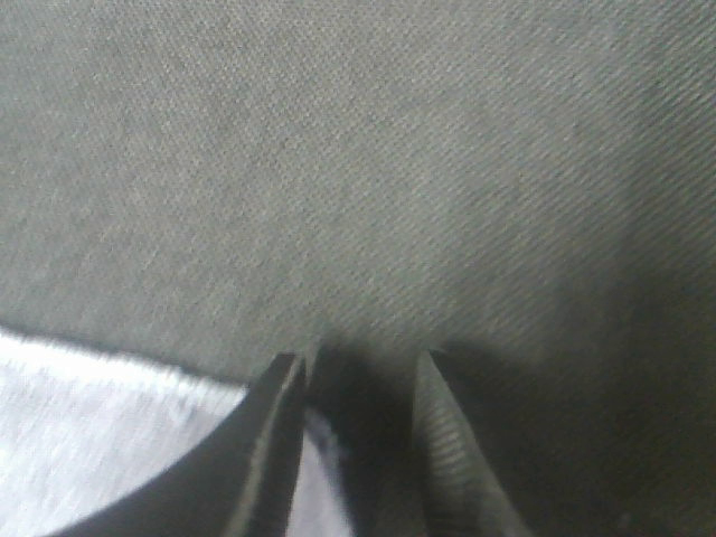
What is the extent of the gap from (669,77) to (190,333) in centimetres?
12.2

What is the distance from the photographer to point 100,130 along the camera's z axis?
148 millimetres

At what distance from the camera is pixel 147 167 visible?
14.4 centimetres

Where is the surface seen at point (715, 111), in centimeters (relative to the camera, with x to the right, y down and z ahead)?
(7.5, -2.9, 11.9)

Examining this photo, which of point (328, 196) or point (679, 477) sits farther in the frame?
point (328, 196)

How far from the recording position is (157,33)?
0.148m

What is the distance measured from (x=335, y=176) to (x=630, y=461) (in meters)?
0.087

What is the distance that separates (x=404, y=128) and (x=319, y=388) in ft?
0.207

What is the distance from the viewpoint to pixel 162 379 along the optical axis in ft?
0.432

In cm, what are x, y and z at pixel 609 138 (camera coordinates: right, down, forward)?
(5.4, -2.4, 12.1)

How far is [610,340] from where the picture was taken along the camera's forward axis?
11.5cm

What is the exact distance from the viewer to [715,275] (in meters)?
0.113

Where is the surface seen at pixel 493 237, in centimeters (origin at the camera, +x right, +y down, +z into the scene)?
(3.0, -0.3, 12.4)

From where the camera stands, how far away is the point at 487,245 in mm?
125

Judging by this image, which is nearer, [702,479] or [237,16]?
[702,479]

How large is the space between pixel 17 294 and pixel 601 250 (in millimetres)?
140

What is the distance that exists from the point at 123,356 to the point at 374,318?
0.200 ft

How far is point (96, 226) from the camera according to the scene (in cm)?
14.4

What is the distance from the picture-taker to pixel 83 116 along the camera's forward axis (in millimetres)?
150

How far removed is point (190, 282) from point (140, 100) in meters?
0.050

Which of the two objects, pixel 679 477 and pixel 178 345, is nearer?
pixel 679 477
